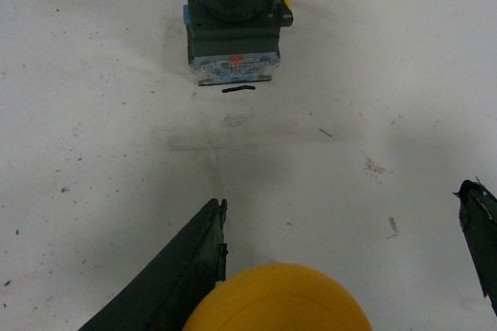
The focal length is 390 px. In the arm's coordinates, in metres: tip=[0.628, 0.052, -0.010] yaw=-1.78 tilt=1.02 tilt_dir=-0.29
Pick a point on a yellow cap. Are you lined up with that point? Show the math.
Yellow cap: at (284, 303)
Spot straight below the gripper: (296, 239)
Gap right in the picture ≈ -0.013 m
Gap up in the picture ≈ -0.025 m
Picture right, in the arm's axes = (cos(yaw), sin(yaw)) = (cos(-1.78), sin(-1.78)) = (-0.208, -0.978)
Picture up, in the arm's axes = (-sin(yaw), cos(yaw)) = (0.978, -0.208)
Move = gap right × picture right + gap up × picture up = -0.013 × (-0.208, -0.978) + (-0.025) × (0.978, -0.208) = (-0.022, 0.018) m
New position = tip + move = (0.628, 0.052) + (-0.022, 0.018) = (0.606, 0.070) m
Length of the move = √((-0.022)² + 0.018²) = 0.028 m
Lined up (within 0.02 m)? 0.028 ≥ 0.02, so no
